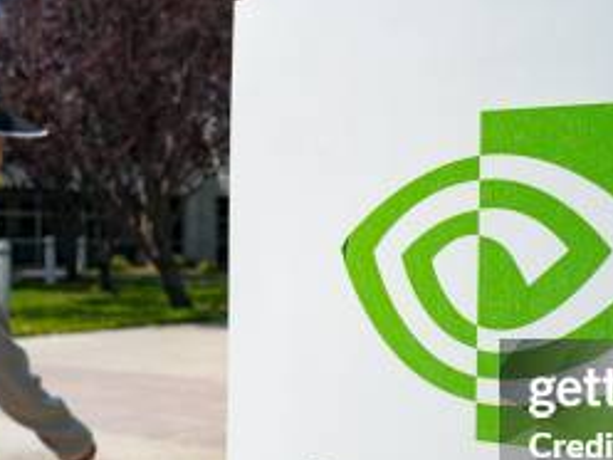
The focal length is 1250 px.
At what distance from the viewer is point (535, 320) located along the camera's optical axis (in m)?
2.02

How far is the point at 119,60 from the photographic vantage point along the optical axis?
2032 centimetres

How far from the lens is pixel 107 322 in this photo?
62.1 feet

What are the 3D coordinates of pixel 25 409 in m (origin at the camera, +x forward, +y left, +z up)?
(3.09, 0.69, -0.44)

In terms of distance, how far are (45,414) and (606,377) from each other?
1.64 metres

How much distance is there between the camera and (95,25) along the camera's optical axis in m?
20.6

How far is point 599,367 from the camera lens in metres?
1.96

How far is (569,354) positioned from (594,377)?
0.05 meters

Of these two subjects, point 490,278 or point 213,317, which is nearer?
point 490,278

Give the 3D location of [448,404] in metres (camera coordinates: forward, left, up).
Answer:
(2.11, -0.24, -0.30)

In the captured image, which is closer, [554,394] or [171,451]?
[554,394]

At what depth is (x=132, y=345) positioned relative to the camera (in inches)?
611

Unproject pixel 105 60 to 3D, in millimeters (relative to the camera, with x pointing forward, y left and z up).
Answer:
(20250, 3233, 2723)

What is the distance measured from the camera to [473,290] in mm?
2090

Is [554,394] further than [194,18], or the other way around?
[194,18]

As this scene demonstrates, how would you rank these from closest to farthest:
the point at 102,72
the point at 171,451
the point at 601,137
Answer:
the point at 601,137 → the point at 171,451 → the point at 102,72

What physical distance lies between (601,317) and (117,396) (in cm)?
907

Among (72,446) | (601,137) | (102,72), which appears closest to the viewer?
(601,137)

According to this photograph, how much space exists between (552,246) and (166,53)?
1872cm

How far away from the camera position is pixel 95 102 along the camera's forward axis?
20581 mm

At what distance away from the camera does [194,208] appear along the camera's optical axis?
46376mm

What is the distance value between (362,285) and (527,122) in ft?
1.41

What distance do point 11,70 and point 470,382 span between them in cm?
2004
